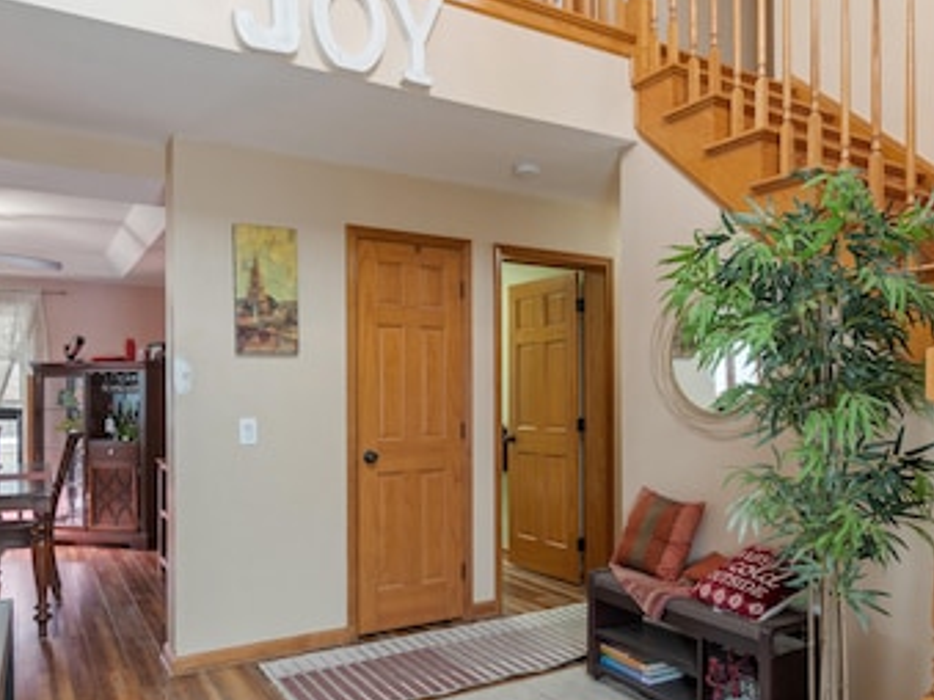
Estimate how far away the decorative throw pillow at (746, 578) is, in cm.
263.3
